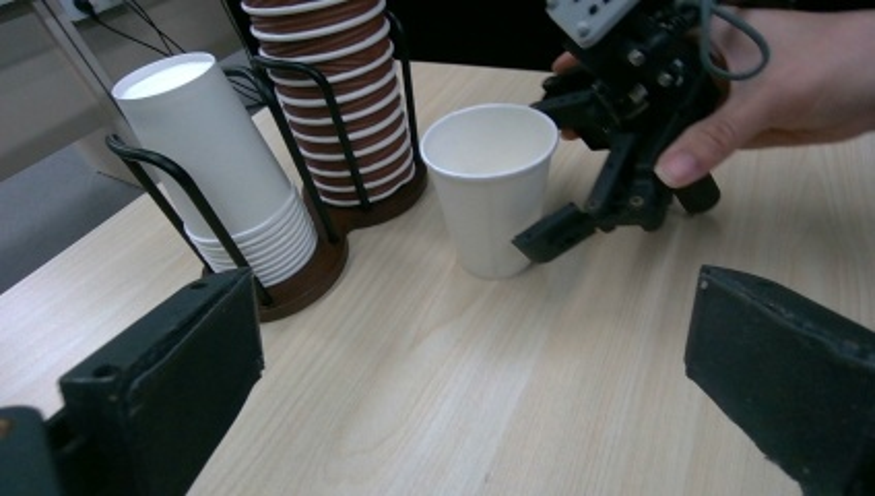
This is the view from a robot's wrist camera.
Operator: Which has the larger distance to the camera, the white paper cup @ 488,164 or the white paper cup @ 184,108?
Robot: The white paper cup @ 488,164.
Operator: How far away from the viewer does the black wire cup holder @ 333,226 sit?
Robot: 12.5 inches.
